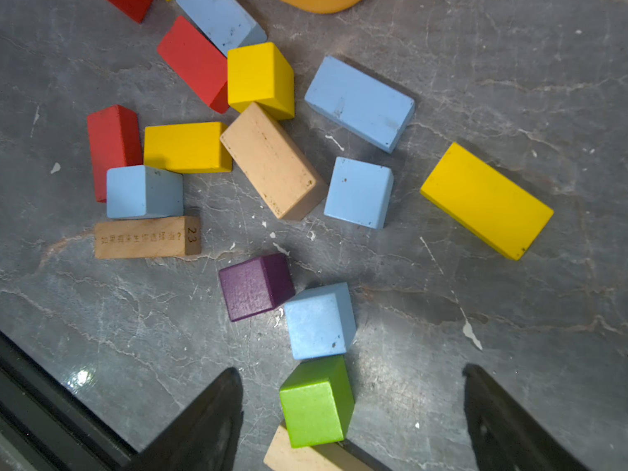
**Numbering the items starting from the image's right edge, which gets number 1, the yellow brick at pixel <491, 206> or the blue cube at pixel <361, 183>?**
the yellow brick

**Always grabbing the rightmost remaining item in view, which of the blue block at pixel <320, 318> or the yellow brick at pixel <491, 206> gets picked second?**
the blue block

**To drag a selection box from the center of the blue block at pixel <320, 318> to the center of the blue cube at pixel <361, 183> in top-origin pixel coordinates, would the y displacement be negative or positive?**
negative

